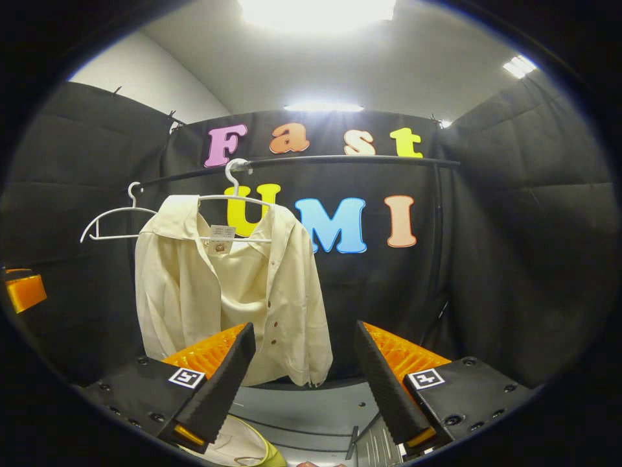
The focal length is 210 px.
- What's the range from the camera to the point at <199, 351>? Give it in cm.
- 9.1 cm
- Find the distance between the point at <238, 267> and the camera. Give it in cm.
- 45.2 cm
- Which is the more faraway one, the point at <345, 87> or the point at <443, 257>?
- the point at <345, 87>
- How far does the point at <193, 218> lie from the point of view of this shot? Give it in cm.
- 34.0 cm
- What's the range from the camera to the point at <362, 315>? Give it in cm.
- 106.4 cm
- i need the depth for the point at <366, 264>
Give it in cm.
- 105.5 cm
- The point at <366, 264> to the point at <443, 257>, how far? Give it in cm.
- 48.6 cm
